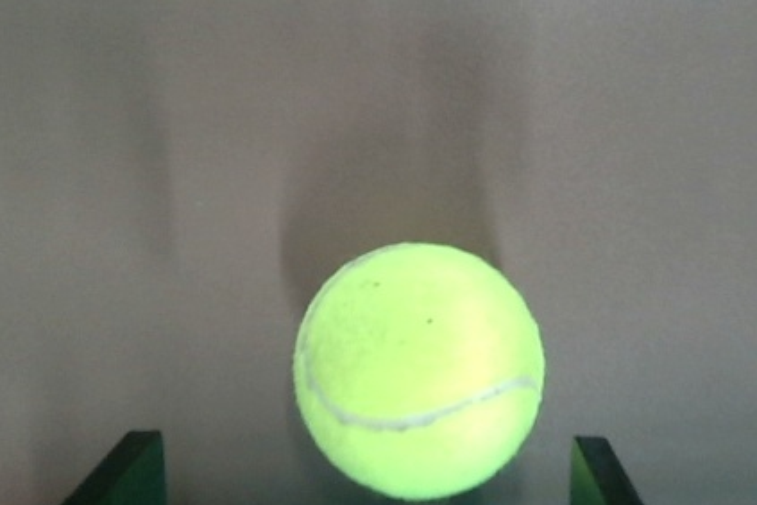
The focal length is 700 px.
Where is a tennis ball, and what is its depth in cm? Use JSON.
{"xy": [417, 366], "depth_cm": 15.1}
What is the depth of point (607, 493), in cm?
12.3
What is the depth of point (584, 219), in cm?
21.4
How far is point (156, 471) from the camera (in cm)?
14.7
